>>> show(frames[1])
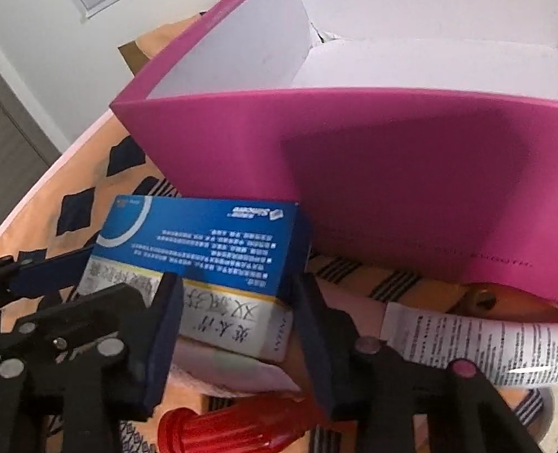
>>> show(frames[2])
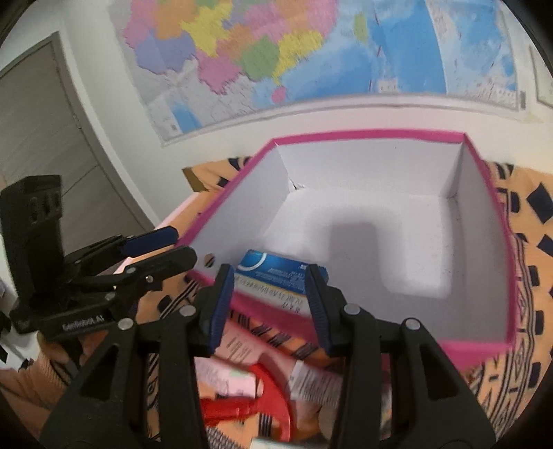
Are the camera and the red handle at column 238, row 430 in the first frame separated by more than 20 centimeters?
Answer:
No.
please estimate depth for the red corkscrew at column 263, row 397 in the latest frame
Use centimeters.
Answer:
13.1 centimeters.
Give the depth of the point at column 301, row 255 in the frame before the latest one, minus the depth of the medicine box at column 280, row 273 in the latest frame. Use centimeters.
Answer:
-9.4 centimeters.
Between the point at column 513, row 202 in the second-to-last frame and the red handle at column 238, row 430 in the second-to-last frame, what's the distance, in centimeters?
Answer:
12.3 centimeters.
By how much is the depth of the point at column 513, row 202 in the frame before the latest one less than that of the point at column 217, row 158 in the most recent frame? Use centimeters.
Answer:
45.9 centimeters.
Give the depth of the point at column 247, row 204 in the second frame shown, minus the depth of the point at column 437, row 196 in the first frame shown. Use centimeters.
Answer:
19.0 centimeters.
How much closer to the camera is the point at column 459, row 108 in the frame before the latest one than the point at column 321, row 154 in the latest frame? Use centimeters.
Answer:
23.1 centimeters.
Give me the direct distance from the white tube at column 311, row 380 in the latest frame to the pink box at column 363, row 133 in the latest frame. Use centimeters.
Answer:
28.3 centimeters.
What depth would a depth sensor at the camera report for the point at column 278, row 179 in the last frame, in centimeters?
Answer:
34.8 centimeters.
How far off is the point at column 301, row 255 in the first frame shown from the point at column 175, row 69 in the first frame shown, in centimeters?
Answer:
13.4 centimeters.
